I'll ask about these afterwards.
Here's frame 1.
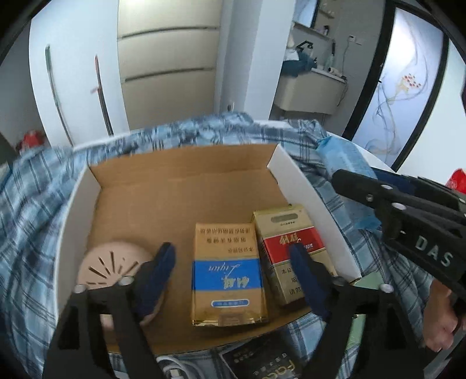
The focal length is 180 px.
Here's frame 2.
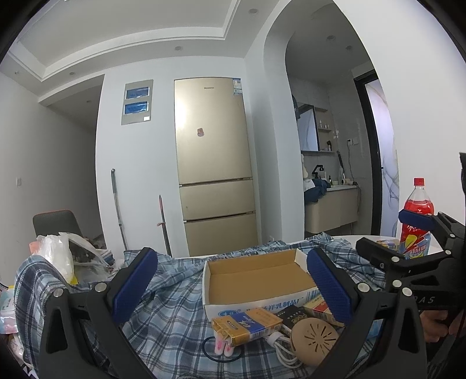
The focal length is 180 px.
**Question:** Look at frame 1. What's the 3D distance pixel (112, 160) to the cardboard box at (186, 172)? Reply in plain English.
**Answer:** Taking depth into account, pixel (112, 160) and the cardboard box at (186, 172) are 9.0 cm apart.

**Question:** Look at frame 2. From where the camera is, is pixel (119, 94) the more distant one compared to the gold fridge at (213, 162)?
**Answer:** Yes

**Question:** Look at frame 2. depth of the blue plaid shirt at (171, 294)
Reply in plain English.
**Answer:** From the lens, the blue plaid shirt at (171, 294) is about 32.6 cm away.

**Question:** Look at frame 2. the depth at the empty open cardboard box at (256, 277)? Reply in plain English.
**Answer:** Measured from the camera, the empty open cardboard box at (256, 277) is 38.3 cm away.

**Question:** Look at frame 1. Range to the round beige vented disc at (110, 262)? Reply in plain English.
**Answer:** From where the picture was taken, the round beige vented disc at (110, 262) is about 11.6 cm away.

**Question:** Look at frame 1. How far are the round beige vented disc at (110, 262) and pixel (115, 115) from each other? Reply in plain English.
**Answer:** A string stretched from the round beige vented disc at (110, 262) to pixel (115, 115) would measure 149.6 cm.

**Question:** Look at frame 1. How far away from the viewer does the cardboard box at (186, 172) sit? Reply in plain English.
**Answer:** Along the camera's viewing axis, the cardboard box at (186, 172) is 20.6 cm out.

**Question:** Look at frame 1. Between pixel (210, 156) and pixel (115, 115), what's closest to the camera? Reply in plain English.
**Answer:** Between pixel (210, 156) and pixel (115, 115), the one closer to the camera is pixel (210, 156).

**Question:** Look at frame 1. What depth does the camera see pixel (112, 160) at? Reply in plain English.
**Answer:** From the look of it, pixel (112, 160) is 16.3 cm from the camera.

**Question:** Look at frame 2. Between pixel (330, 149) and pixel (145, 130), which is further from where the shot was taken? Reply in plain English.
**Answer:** Of pixel (145, 130) and pixel (330, 149), the more distant from the viewpoint is pixel (330, 149).

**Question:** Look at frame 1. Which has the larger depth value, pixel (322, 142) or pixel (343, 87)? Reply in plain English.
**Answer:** Of pixel (322, 142) and pixel (343, 87), the one farther from the camera is pixel (343, 87).

